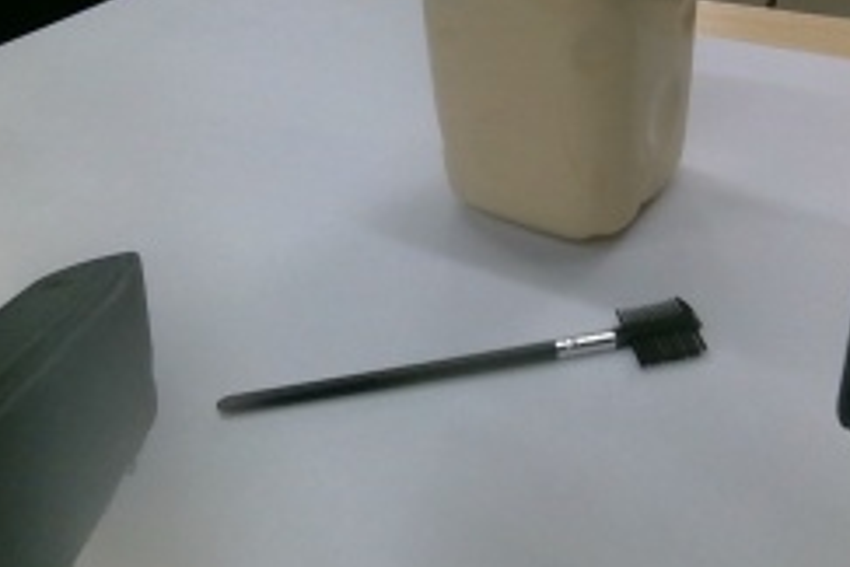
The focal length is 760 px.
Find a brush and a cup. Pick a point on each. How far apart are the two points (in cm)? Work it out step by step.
Brush: pixel (655, 330), depth ≈ 25.4 cm
Cup: pixel (557, 1), depth ≈ 23.8 cm
Gap in the image plane ≈ 11.1 cm
Depth gap = 25.4 − 23.8 = 1.6 cm
Straight-line distance = √(gap in the image plane² + depth gap²) = √(11.1² + 1.6²) = 11.2 cm
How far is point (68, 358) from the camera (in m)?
0.070
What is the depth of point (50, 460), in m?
0.067
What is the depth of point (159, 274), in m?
0.319
